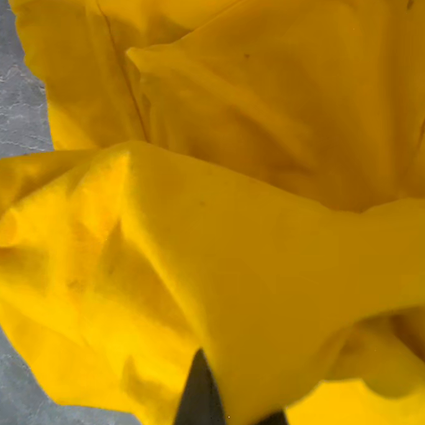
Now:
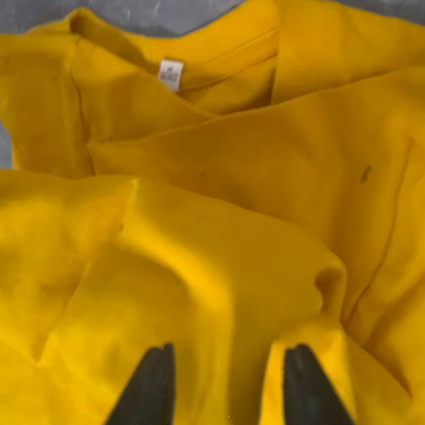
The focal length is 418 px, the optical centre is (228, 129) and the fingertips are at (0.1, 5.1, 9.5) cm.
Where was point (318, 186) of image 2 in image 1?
[365, 29]
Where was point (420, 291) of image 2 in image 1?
out of view
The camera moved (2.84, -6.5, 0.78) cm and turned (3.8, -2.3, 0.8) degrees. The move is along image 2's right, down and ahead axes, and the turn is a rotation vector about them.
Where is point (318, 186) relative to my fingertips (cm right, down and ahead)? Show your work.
Match in image 1: (365, 29)
Lens distortion: small, but non-square pixels can throw off triangulation
Depth by eye ≈ 17.8 cm
Right of the camera = (x − centre x) × depth / focal length = (318 − 228) × 17.8 / 418 = 3.8 cm
Down from the camera = (y − centre y) × depth / focal length = (186 − 129) × 17.8 / 418 = 2.4 cm
From the fingertips = (right, down, depth) − fingertips = (3.8, 2.4, 17.8) − (0.1, 5.1, 9.5) = (3.7, -2.7, 8.3) cm
Between the fingers? no
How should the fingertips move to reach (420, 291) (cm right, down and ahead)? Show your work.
Match in image 1: out of view, so can't triangulate
Depth by eye ≈ 16.2 cm
Right of the camera ≈ 7.5 cm
Down from the camera ≈ 5.9 cm
From the fingertips = (right, down, depth) − fingertips = (7.5, 5.9, 16.2) − (0.1, 5.1, 9.5) = (7.4, 0.8, 6.7) cm
Between the fingers? no
